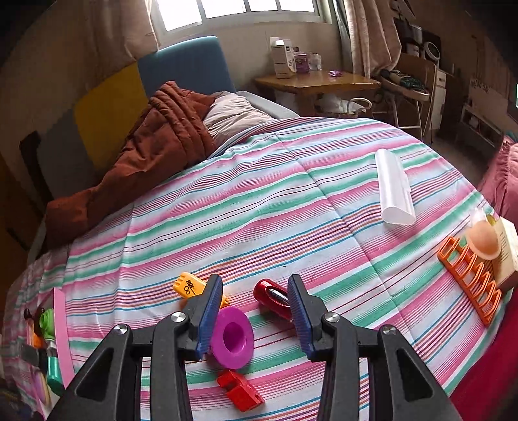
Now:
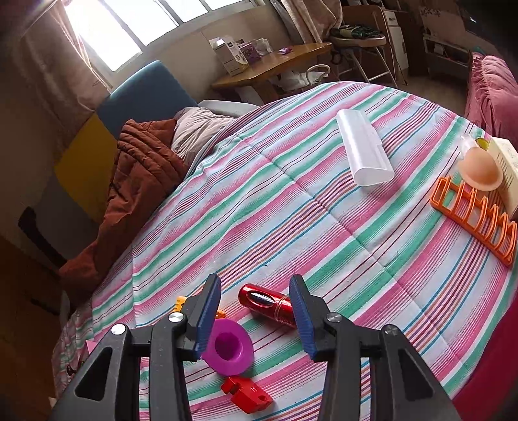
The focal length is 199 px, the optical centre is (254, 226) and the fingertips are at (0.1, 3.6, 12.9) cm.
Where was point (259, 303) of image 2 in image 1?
[276, 300]
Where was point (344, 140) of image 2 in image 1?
[380, 176]
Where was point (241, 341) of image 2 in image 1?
[246, 334]
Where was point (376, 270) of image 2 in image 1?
[384, 297]
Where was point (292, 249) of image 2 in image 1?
[313, 258]
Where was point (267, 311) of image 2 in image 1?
[283, 310]
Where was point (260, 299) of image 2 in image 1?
[277, 296]
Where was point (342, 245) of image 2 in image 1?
[359, 268]
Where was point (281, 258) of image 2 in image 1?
[301, 263]
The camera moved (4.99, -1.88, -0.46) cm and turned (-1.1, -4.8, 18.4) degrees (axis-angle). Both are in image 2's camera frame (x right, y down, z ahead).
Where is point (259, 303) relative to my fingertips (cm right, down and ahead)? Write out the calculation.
In image 1: (276, 300)
Lens distortion: small
Corrected for the turn = (276, 300) rotated by (1.1, 4.8, -18.4) degrees = (315, 284)
Parallax in x = 315 - 259 = 56 px
Pixels from centre = 315 - 254 = 61 px
Depth = (focal length × move right - pixels from centre × move ahead) / parallax = (199 × 4.99 - 61 × (-0.46)) / 56 = (993.01 - (-28.06)) / 56 = 1021.07 / 56 = 18.2 cm
Right of the camera ≈ 0.5 cm
Down from the camera ≈ 7.5 cm
Offset = (right, down, depth) - fingertips = (0.5, 7.5, 18.2) - (0.1, 3.6, 12.9) = (0.4, 3.9, 5.3) cm
Would the fingertips close on that exact spot? no
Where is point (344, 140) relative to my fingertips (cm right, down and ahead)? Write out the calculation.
In image 1: (380, 176)
Lens distortion: too large to triangulate
Depth by eye ≈ 23.6 cm
Right of the camera ≈ 12.5 cm
Down from the camera ≈ -11.9 cm
Offset = (right, down, depth) - fingertips = (12.5, -11.9, 23.6) - (0.1, 3.6, 12.9) = (12.4, -15.5, 10.7) cm
Would the fingertips close on that exact spot? no
